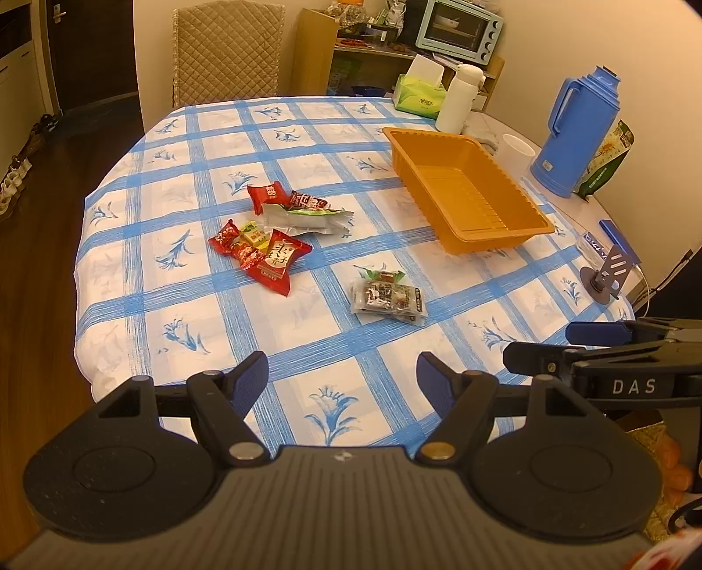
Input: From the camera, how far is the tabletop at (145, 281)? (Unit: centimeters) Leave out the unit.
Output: 33.7
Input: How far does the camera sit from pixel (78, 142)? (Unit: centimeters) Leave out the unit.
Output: 167.0
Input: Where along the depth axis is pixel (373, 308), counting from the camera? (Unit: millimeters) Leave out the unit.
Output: 353
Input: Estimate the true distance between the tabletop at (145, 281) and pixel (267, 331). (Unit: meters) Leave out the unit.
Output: 0.163
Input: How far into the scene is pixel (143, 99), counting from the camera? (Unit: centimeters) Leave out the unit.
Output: 113.1
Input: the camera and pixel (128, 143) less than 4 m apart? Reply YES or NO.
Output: YES.
